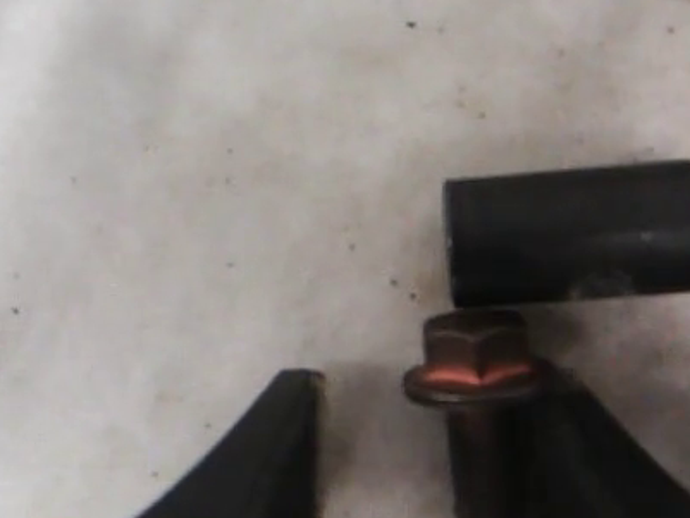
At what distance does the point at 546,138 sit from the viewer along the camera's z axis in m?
0.120

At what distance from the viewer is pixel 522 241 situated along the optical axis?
0.107 m

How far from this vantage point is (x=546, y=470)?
0.376 ft

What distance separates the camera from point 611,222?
0.106m

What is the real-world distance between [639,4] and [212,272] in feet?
0.242

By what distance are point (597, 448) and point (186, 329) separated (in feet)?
0.208

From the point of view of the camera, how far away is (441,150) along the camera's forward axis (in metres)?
0.123

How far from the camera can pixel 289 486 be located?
0.361 feet

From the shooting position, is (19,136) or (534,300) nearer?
(534,300)

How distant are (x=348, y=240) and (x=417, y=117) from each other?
0.82 inches

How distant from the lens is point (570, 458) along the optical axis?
0.104m

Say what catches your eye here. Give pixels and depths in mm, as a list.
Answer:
- bench [117, 73]: 130 mm

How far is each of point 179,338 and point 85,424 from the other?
0.019 metres

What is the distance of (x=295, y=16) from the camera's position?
0.125 m

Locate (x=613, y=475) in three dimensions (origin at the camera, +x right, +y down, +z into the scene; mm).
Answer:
(29, 23, 92)

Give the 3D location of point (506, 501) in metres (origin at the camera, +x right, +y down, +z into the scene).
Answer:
(0.022, 0.032, 0.115)
